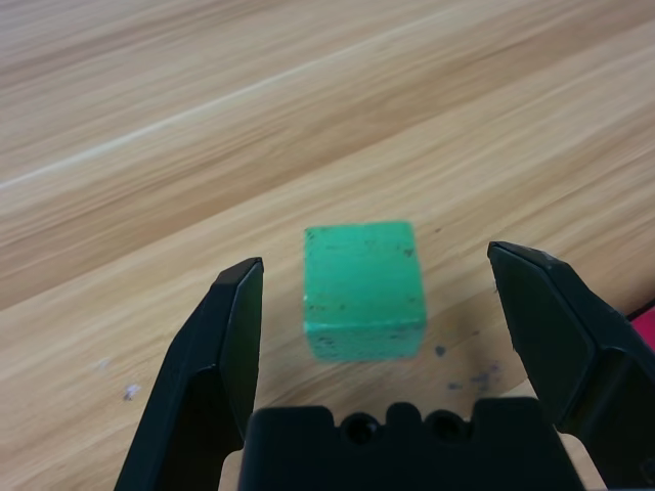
Question: Please tell me the depth of pixel [10, 147] as seen from the camera. Give it in cm. No need to be exact. Write numbers in words.
Answer: Twenty-five centimetres

Question: What's the camera depth reading for the green block at [363, 281], in cm? No need to be exact. Write numbers in words.
Answer: Fourteen centimetres

Question: closest to cam between pixel [162, 252] and pixel [564, 17]?
Answer: Pixel [162, 252]

Question: 20 centimetres: is pixel [239, 324] farther than that from the camera? Reply YES or NO.
Answer: NO

Question: How far away from the viewer does pixel [538, 150] sit, in cm? No need to be exact. Write numbers in words.
Answer: Twenty-one centimetres

